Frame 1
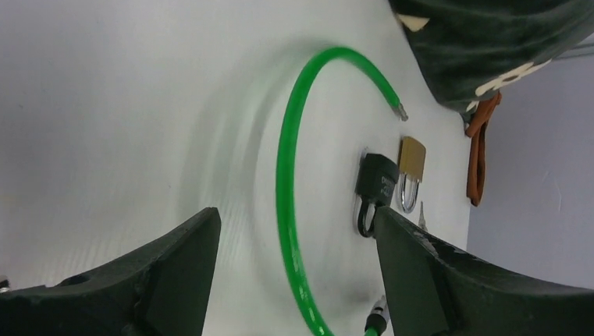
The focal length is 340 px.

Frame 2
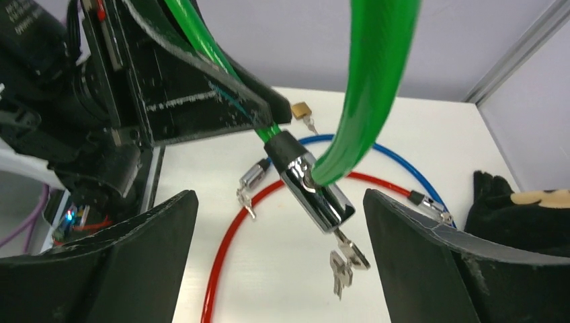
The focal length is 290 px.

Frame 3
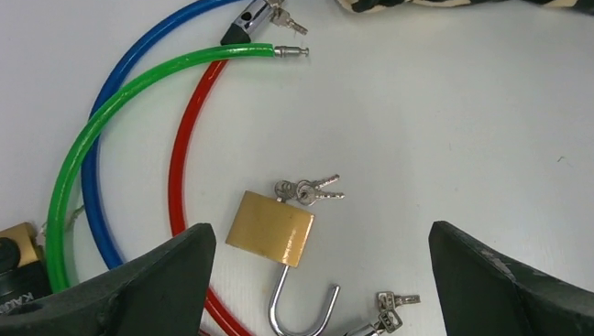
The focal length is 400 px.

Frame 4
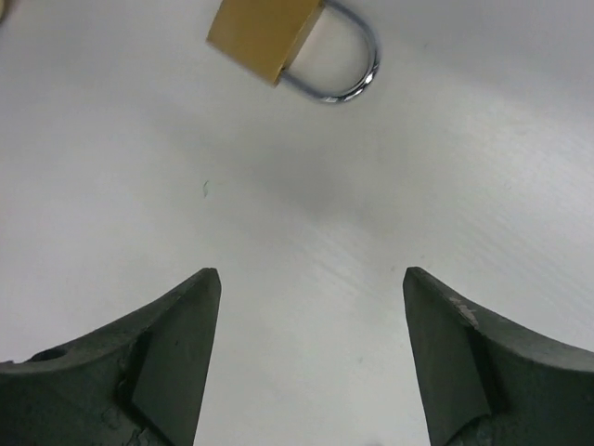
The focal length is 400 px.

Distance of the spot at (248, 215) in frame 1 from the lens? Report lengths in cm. 25.1
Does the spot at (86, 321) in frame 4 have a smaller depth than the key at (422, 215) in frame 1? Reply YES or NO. YES
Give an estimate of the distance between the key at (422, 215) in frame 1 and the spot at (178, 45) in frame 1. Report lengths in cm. 44.3
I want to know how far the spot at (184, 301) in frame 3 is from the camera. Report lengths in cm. 11.8
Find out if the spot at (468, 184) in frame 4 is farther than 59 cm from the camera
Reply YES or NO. NO
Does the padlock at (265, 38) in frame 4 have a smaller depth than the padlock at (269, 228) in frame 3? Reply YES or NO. YES
